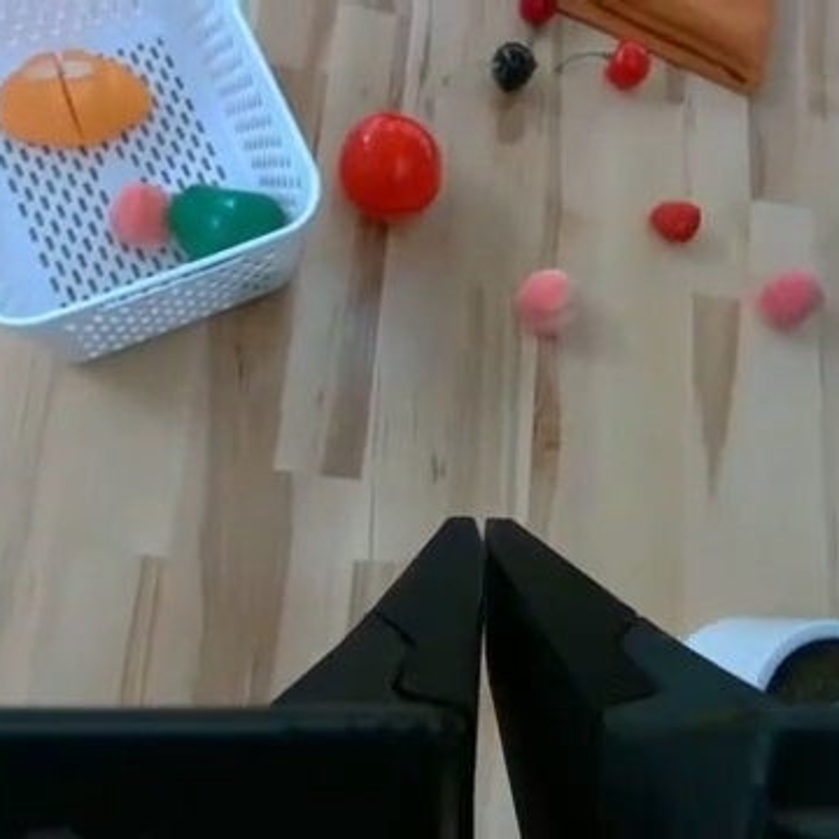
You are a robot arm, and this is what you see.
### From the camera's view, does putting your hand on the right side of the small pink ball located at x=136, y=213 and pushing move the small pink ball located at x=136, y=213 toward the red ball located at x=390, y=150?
No

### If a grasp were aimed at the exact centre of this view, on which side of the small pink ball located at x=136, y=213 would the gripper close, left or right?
Right

